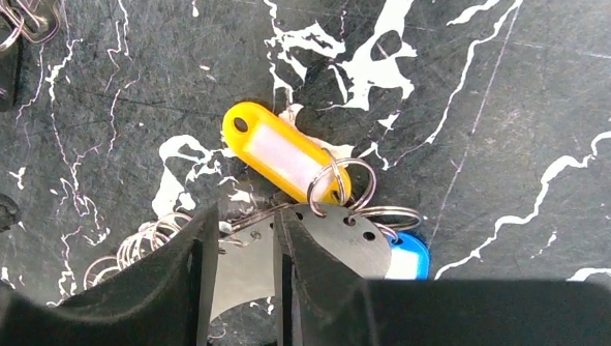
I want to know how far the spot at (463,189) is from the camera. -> The camera is 14.2 cm from the spot at (463,189).
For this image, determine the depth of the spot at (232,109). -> The spot at (232,109) sits about 14.7 cm away.
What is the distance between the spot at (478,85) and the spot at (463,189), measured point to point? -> Roughly 3.4 cm in a straight line.
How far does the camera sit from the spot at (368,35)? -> About 12.4 cm.
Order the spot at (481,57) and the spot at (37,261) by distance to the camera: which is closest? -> The spot at (481,57) sits closer.
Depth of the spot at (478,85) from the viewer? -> Maybe 12.4 cm.
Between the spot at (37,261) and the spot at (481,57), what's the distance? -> Looks like 24.2 cm.
